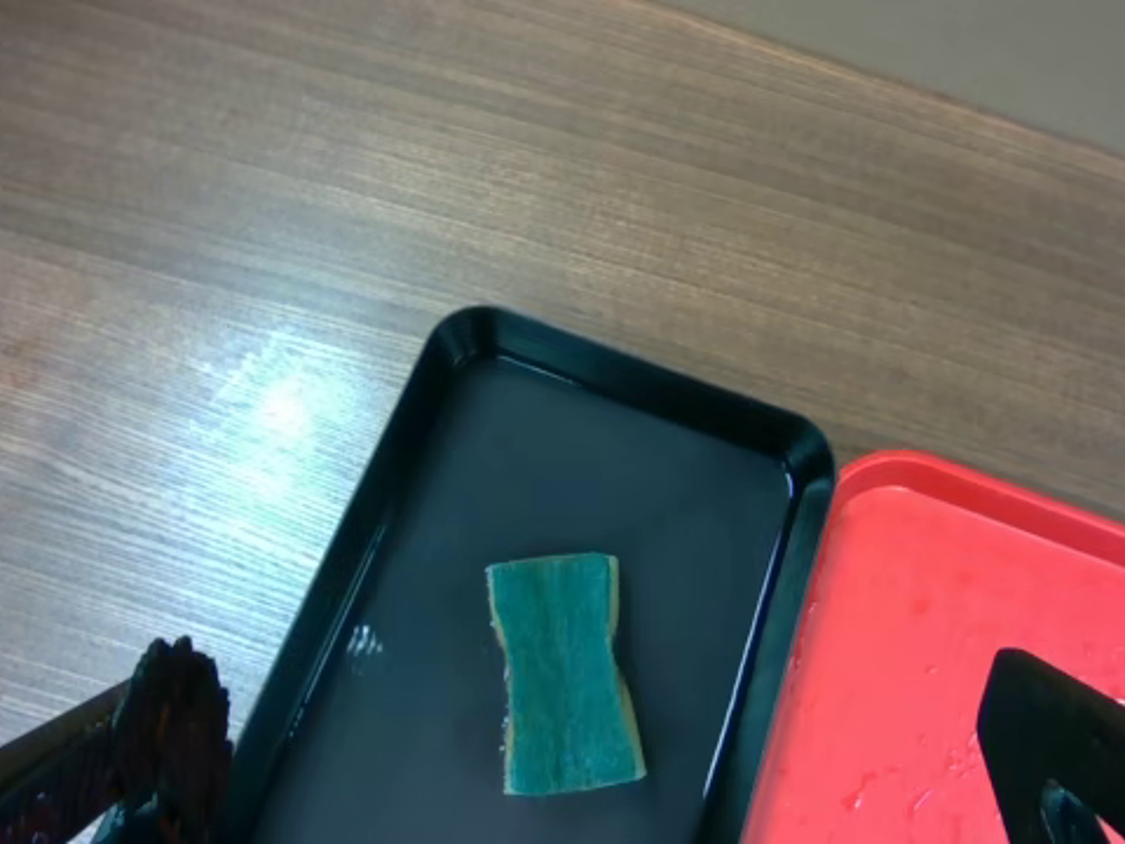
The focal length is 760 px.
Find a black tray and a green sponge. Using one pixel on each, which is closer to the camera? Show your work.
Black tray: at (563, 448), depth ~ 35.9 cm
Green sponge: at (573, 751), depth ~ 29.3 cm
Comparison: 29.3 < 35.9
Closer to the camera: green sponge
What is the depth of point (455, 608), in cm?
33.3
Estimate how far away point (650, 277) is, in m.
0.395
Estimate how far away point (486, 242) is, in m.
0.396
